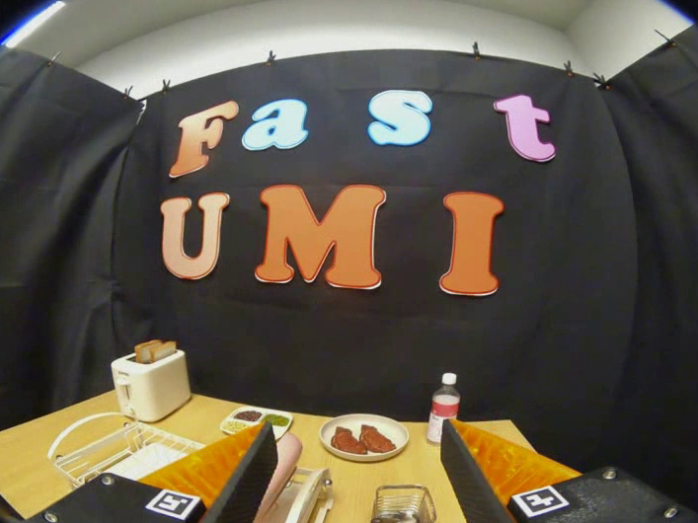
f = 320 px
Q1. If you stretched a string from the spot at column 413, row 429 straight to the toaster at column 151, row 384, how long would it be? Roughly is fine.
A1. About 24 inches.

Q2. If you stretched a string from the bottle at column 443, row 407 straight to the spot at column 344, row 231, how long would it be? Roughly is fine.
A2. About 21 inches.

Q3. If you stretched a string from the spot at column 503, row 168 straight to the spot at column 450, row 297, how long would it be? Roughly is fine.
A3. About 17 inches.

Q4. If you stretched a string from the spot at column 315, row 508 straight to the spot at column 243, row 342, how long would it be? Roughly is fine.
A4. About 24 inches.

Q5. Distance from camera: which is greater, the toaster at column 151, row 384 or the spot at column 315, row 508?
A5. The toaster at column 151, row 384.

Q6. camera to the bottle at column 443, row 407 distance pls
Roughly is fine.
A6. About 22 inches.

